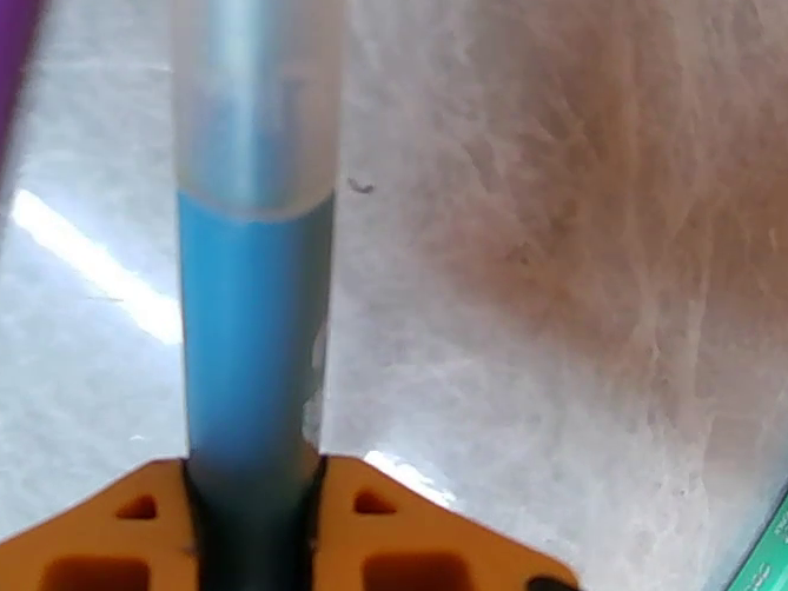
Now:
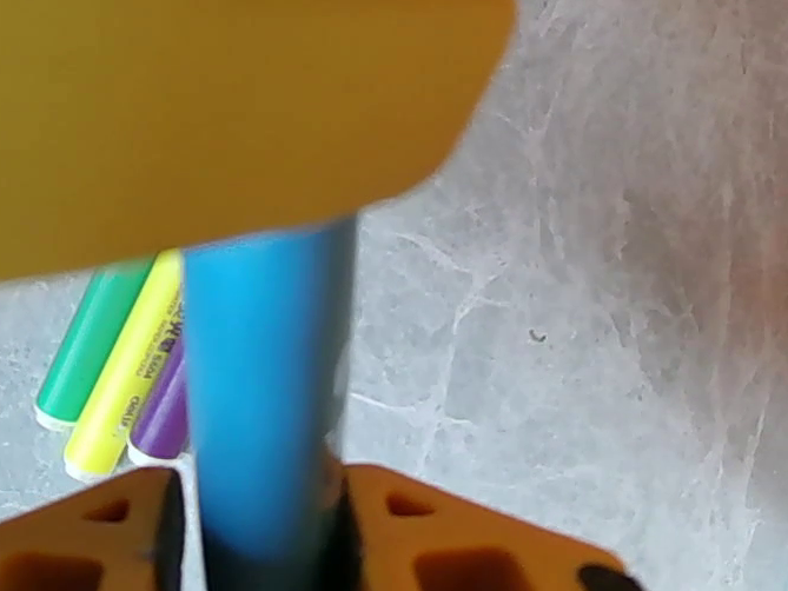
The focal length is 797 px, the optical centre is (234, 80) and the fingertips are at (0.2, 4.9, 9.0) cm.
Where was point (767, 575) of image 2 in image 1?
[734, 479]
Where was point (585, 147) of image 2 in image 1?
out of view
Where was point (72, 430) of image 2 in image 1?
out of view
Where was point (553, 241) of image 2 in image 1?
[362, 49]
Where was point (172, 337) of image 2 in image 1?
out of view
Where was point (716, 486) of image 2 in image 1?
[651, 373]
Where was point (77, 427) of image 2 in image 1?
out of view
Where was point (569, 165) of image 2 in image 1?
out of view
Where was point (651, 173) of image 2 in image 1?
out of view
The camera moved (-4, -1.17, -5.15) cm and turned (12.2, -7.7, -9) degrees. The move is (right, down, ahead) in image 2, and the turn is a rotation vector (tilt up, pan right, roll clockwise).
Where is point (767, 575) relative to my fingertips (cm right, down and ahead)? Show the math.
Match in image 1: (734, 479)
Lens distortion: too large to triangulate
Estimated depth ≈ 13.5 cm
Right of the camera ≈ 14.0 cm
Down from the camera ≈ 13.0 cm
From the fingertips = (right, down, depth) − fingertips = (14.0, 13.0, 13.5) − (0.2, 4.9, 9.0) = (13.8, 8.1, 4.5) cm
Between the fingers? no
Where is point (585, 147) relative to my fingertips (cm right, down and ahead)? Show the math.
Match in image 1: out of view, so can't triangulate
Estimated depth ≈ 18.3 cm
Right of the camera ≈ 8.7 cm
Down from the camera ≈ 1.7 cm
From the fingertips = (right, down, depth) − fingertips = (8.7, 1.7, 18.3) − (0.2, 4.9, 9.0) = (8.5, -3.2, 9.3) cm
Between the fingers? no
